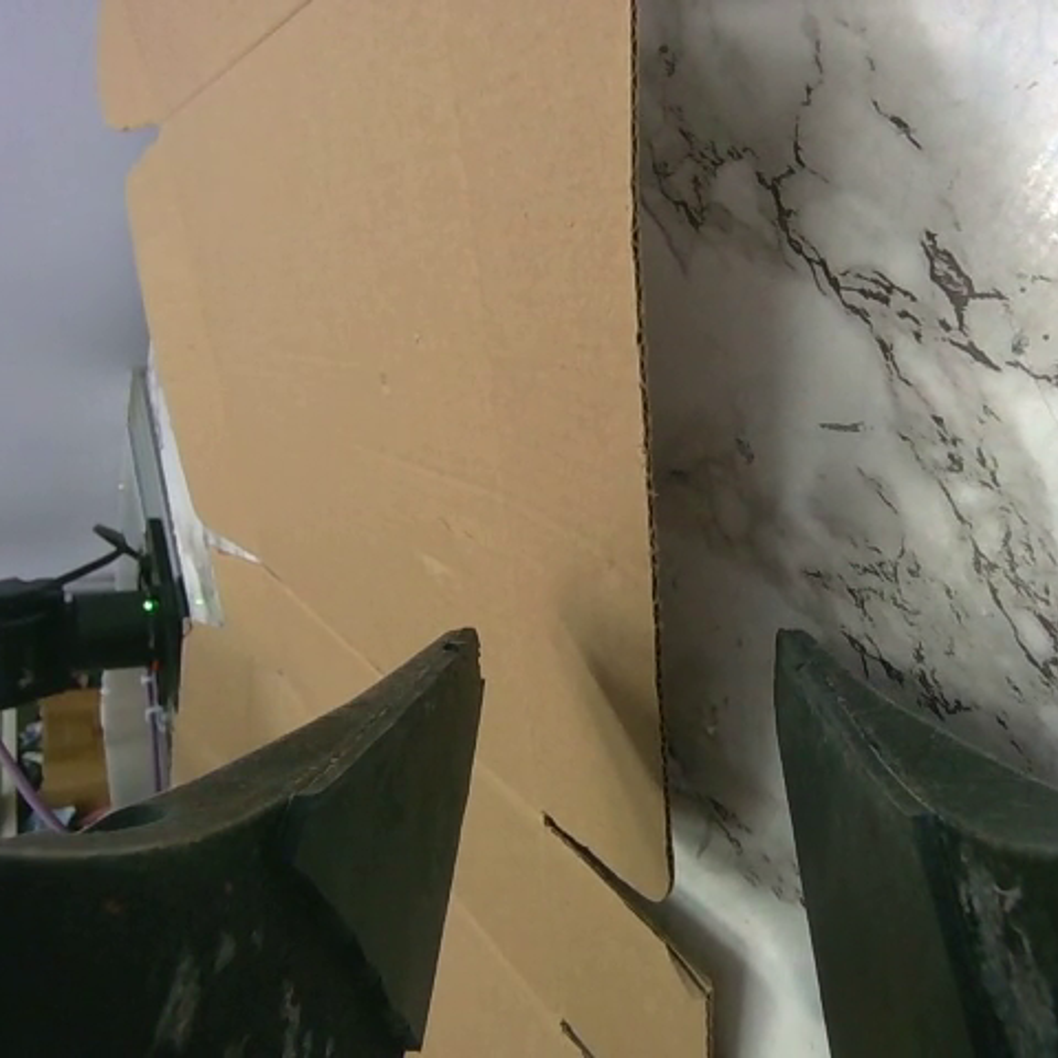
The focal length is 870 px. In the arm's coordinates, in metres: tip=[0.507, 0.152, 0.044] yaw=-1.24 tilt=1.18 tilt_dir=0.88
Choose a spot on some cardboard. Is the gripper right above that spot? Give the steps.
Cardboard: pixel (380, 188)
Going straight down, the gripper lands at: (650, 646)
Gap right in the image ≈ -0.074 m
Gap up in the image ≈ 0.105 m
Image right, in the arm's axes = (cos(yaw), sin(yaw)) = (cos(-1.24), sin(-1.24)) = (0.325, -0.946)
Image up, in the arm's axes = (-sin(yaw), cos(yaw)) = (0.946, 0.325)
Move = gap right × image right + gap up × image up = -0.074 × (0.325, -0.946) + 0.105 × (0.946, 0.325) = (0.075, 0.104) m
New position = tip + move = (0.507, 0.152) + (0.075, 0.104) = (0.582, 0.256) m
Length of the move = √(0.075² + 0.104²) = 0.128 m
Lined up (within 0.02 m)? 0.128 ≥ 0.02, so no
